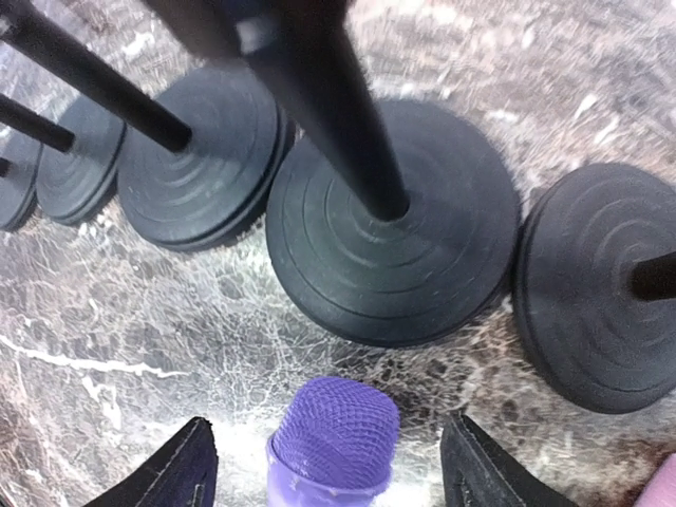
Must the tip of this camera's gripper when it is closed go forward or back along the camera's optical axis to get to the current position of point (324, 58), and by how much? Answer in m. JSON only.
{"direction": "back", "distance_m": 0.051}

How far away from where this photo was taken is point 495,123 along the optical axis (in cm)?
15.4

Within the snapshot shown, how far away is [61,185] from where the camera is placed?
0.202m

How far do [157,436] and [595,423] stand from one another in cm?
22.5

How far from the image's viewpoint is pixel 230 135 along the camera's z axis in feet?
0.547

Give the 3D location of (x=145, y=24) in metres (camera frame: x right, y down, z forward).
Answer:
(-0.157, -0.197, 0.240)

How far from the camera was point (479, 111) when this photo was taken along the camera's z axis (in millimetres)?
157

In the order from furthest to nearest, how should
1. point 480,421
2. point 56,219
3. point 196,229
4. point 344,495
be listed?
point 56,219 → point 196,229 → point 480,421 → point 344,495

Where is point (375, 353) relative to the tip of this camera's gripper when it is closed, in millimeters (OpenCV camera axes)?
(20, -9, 59)

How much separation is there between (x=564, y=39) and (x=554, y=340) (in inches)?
6.54

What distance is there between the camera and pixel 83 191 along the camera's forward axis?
0.644 ft

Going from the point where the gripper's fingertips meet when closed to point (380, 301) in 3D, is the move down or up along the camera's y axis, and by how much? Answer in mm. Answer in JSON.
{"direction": "up", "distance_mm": 34}

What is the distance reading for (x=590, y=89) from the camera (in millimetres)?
143

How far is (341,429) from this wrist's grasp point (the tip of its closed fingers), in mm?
19

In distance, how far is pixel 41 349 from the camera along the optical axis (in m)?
0.210

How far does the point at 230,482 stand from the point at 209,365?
0.064 metres

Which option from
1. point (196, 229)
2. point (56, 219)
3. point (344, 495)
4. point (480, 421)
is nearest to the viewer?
point (344, 495)

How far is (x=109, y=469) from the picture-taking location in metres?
0.178

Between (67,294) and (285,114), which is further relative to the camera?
(67,294)

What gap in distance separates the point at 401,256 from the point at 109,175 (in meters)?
0.184

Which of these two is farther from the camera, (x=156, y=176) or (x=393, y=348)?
(x=156, y=176)

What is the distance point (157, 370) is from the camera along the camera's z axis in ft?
0.585

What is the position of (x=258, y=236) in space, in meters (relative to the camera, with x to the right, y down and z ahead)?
(-0.034, -0.009, 0.175)

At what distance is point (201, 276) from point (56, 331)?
14.0 cm

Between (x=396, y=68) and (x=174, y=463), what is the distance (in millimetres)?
193

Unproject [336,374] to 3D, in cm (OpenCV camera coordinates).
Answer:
(0.4, 5.3, 15.5)

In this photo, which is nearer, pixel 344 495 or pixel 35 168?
pixel 344 495
